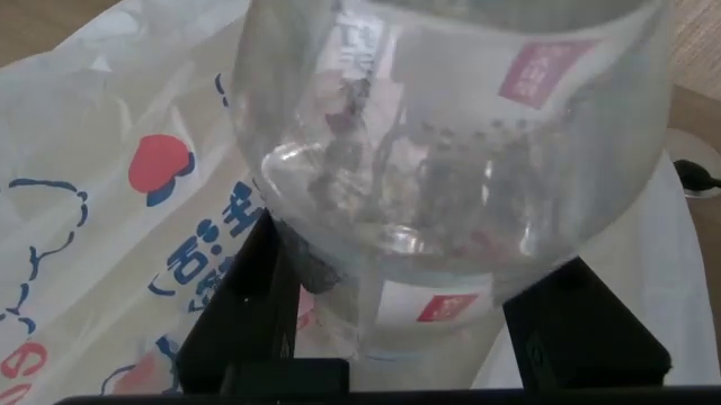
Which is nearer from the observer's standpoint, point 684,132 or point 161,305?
point 161,305

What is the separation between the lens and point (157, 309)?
151 millimetres

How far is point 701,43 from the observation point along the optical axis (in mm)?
246

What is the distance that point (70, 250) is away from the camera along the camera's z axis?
0.13 meters

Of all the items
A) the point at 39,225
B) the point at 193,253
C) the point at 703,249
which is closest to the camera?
the point at 39,225

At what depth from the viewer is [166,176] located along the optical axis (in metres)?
0.15

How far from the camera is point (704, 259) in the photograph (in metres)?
0.20

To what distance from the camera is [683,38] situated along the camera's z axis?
0.25m

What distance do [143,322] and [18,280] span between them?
1.72 inches

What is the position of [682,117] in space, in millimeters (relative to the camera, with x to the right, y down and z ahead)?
(227, -60, 255)

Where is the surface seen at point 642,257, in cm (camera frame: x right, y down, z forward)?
(14.9, 2.9, 19.1)

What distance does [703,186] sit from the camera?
22.5 cm

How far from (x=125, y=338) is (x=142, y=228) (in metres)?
0.04

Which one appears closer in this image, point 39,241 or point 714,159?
point 39,241

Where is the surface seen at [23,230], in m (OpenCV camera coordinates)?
(-0.111, 0.009, 0.119)

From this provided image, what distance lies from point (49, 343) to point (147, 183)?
2.60 inches

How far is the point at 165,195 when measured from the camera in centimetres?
15.2

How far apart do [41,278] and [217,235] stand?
6.2 centimetres

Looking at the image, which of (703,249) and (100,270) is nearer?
(100,270)

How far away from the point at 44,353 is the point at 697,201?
334 millimetres

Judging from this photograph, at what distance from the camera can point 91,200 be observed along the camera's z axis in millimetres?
134

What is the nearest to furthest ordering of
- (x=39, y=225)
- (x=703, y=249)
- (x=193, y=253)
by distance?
(x=39, y=225)
(x=193, y=253)
(x=703, y=249)
